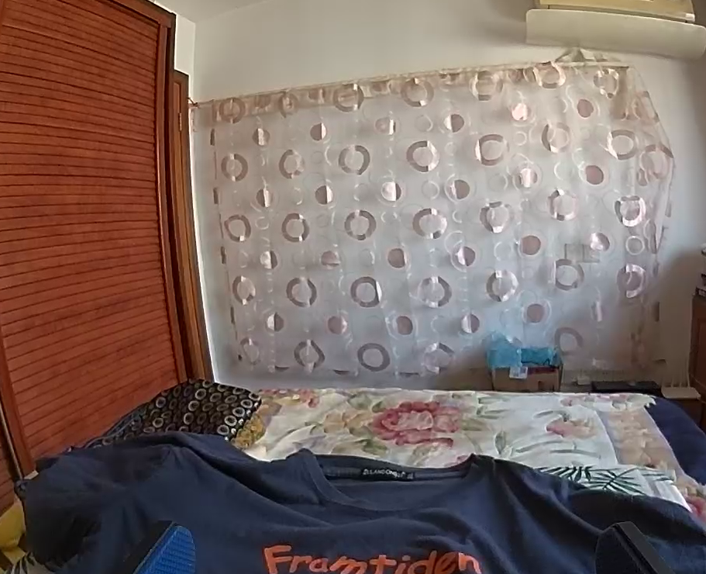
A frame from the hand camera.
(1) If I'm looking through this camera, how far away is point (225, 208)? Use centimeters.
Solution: Somewhere near 235.0 cm.
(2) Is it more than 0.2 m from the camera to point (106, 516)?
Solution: Yes
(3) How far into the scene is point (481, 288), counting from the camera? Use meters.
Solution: It's about 2.065 m away.
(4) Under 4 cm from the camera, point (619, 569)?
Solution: No
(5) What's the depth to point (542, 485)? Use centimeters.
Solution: Its depth is about 36.3 cm.
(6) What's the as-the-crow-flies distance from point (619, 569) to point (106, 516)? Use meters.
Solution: Straight line: 0.396 m.
